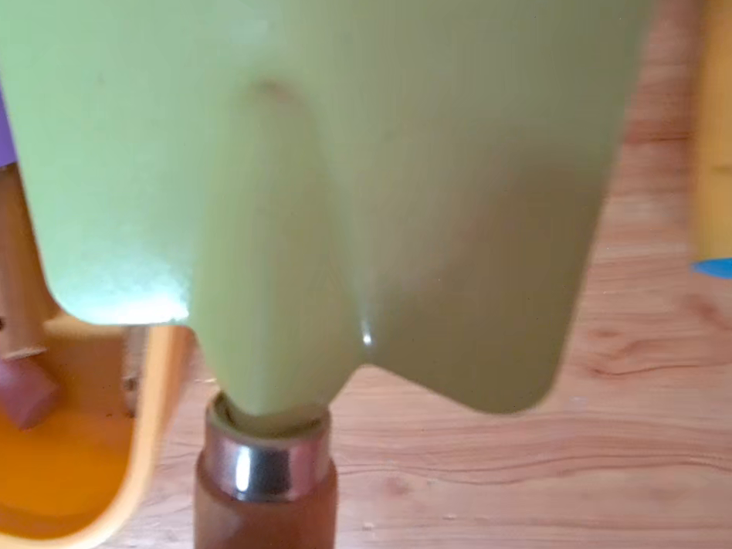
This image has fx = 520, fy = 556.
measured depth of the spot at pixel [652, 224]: 23 cm
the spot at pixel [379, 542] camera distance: 24 cm
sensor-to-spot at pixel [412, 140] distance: 7 cm
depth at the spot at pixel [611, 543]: 24 cm
